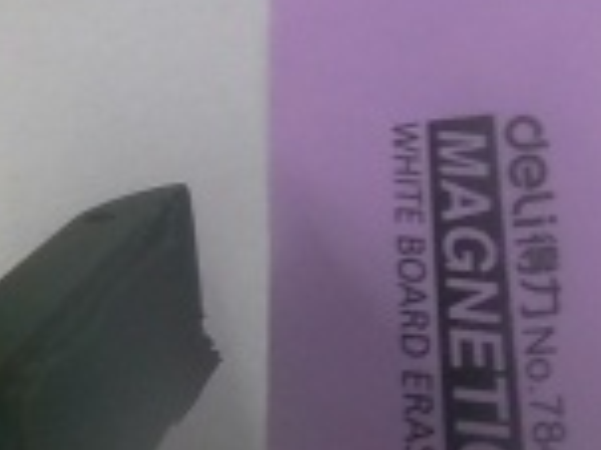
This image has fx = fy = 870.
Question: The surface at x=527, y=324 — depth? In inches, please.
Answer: 3.8 in

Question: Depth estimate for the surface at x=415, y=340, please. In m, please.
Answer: 0.100 m

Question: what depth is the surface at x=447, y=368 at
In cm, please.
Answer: 9.8 cm

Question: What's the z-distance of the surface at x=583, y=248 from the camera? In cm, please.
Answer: 9.7 cm

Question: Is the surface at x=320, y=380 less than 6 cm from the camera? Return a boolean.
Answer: false

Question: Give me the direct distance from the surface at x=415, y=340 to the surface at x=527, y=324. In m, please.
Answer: 0.013 m

